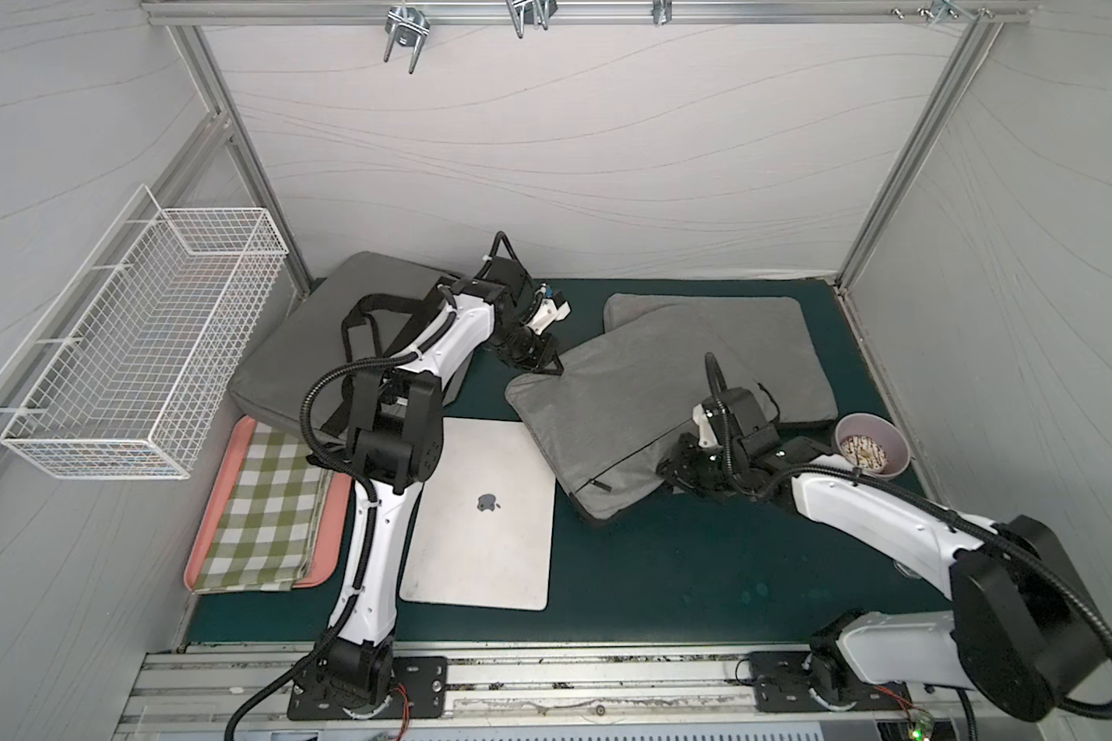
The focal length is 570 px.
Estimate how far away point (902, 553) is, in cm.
51.5
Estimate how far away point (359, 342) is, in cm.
105.8
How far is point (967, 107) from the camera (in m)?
0.922
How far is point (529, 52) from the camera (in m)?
0.888
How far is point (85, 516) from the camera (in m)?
0.685
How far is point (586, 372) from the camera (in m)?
1.000
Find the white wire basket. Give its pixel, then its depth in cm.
(128, 371), 69.7 cm
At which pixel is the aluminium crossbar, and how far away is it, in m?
(158, 6), 0.779 m
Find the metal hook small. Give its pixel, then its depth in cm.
(661, 7), 79.8 cm
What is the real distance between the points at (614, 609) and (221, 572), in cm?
57.3
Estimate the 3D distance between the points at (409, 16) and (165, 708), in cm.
98.1
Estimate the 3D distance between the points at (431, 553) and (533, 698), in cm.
24.2
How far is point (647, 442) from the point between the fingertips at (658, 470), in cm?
4.5
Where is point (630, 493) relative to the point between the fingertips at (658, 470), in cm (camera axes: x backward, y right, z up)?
3.1, -4.8, -2.6
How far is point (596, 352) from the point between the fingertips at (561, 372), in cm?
7.4
